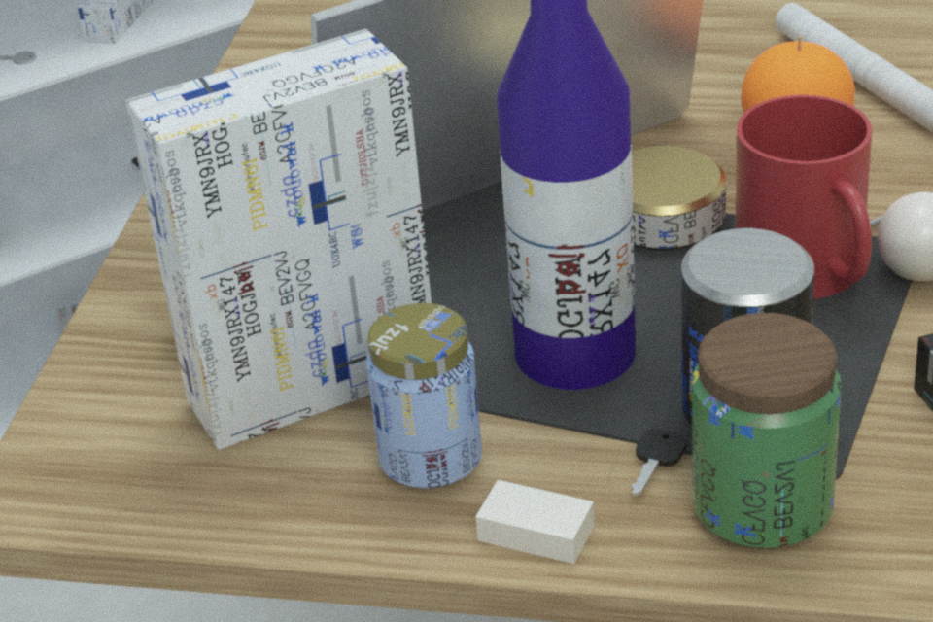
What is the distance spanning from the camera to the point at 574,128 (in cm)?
104.6

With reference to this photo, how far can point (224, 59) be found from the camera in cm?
153.6

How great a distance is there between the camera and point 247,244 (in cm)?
106.5

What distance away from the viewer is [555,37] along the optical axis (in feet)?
3.393

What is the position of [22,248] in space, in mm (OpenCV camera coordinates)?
(-537, -76, 2284)

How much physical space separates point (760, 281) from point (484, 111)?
1.039 ft

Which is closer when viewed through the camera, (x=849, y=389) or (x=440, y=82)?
(x=849, y=389)

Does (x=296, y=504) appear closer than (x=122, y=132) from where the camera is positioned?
Yes

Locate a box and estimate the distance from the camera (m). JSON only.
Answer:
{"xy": [283, 226], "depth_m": 1.070}

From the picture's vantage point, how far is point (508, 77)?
41.81 inches

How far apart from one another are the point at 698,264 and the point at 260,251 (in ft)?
0.812

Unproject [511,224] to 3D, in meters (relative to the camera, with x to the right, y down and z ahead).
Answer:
(0.027, -0.051, 1.108)

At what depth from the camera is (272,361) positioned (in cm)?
111.6

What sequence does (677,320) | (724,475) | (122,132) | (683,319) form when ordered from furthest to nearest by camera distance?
(122,132), (677,320), (683,319), (724,475)

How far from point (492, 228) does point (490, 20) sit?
0.484ft

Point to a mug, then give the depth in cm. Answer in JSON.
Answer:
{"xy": [809, 189], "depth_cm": 116.3}

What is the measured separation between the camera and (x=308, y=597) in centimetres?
106.2

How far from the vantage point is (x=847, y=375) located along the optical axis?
3.763 feet

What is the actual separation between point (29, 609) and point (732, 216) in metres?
1.138
